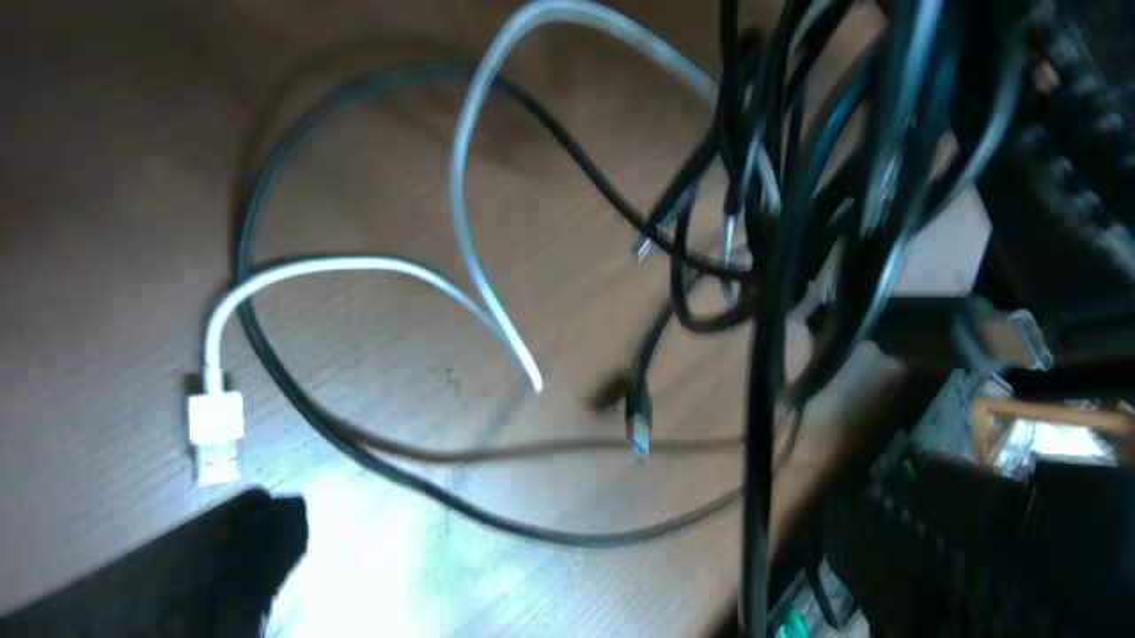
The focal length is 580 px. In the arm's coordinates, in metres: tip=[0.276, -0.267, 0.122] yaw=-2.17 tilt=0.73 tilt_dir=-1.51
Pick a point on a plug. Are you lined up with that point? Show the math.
Plug: pixel (215, 408)
Going straight down, the gripper lands at: (354, 400)
Error right in the image ≈ -0.042 m
Error up in the image ≈ 0.001 m
Image right, in the arm's axes = (cos(yaw), sin(yaw)) = (cos(-2.17), sin(-2.17)) = (-0.564, -0.826)
Image up, in the arm's axes = (-sin(yaw), cos(yaw)) = (0.826, -0.564)
Move = error right × image right + error up × image up = -0.042 × (-0.564, -0.826) + 0.001 × (0.826, -0.564) = (0.025, 0.034) m
Target = tip + move = (0.276, -0.267) + (0.025, 0.034) = (0.301, -0.233) m
Length of the move = √(0.025² + 0.034²) = 0.042 m
Lined up (within 0.02 m)? 0.042 ≥ 0.02, so no
